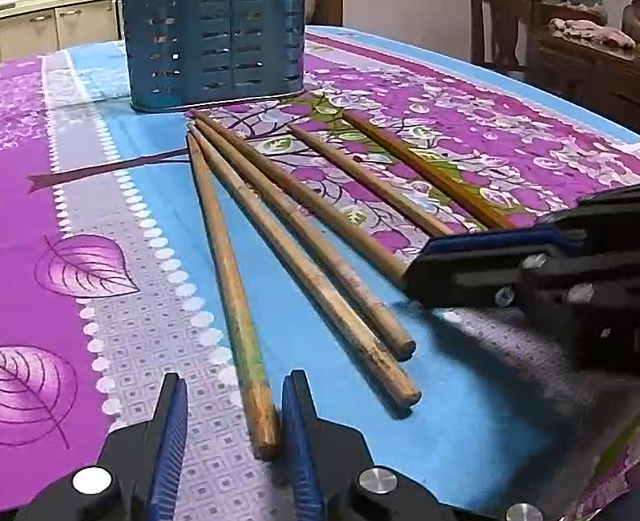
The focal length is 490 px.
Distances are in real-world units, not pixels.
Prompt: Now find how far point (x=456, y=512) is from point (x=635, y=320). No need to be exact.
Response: 6 centimetres.

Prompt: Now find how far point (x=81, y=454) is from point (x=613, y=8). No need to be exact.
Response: 252 centimetres.

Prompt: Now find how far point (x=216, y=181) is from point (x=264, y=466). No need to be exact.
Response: 17 centimetres.

